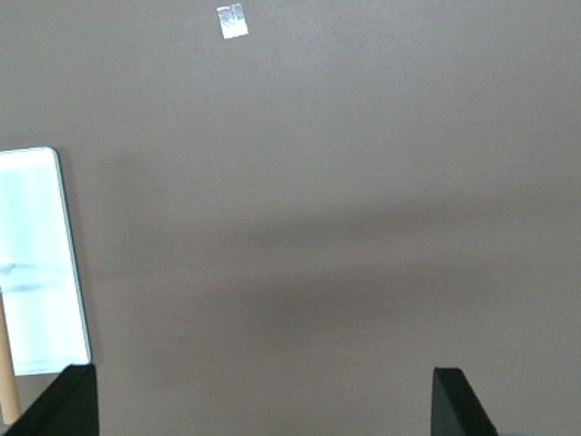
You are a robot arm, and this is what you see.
need to line up on the small white scrap @ (231, 18), how much each way
Reply in plain English.
Answer: Lining the jaws up with the small white scrap @ (231, 18) requires a translation of 6.0 centimeters to the left and 17.0 centimeters up.
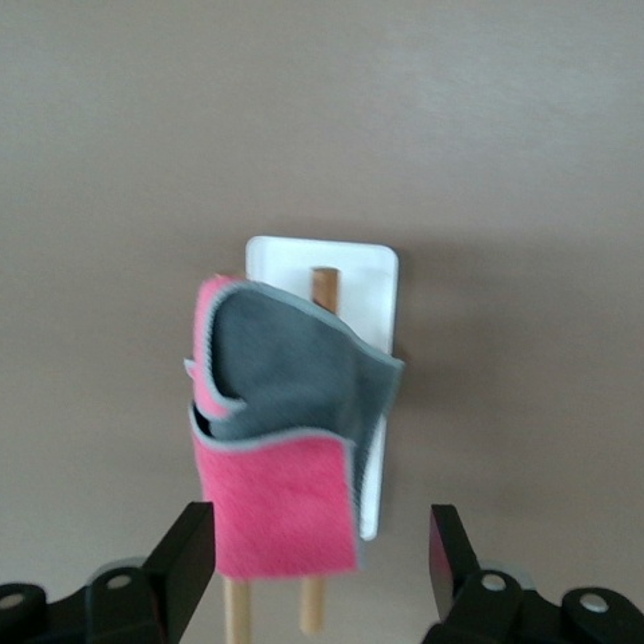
need to line up on the small white tray @ (283, 262), how much each way
Reply in plain English.
Answer: Lining the jaws up with the small white tray @ (283, 262) requires a translation of 4.0 centimeters to the left and 9.0 centimeters up.
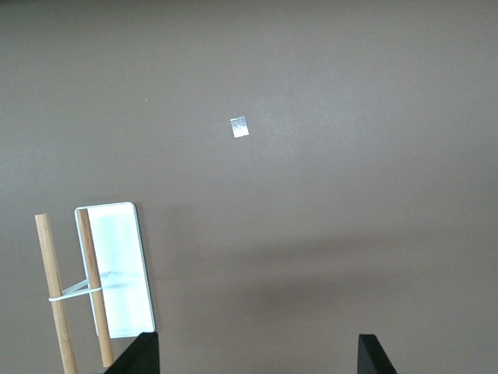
need to line up on the small white scrap @ (238, 124), how much each way
Reply in plain English.
Answer: Lining the jaws up with the small white scrap @ (238, 124) requires a translation of 6.0 centimeters to the left and 17.3 centimeters up.
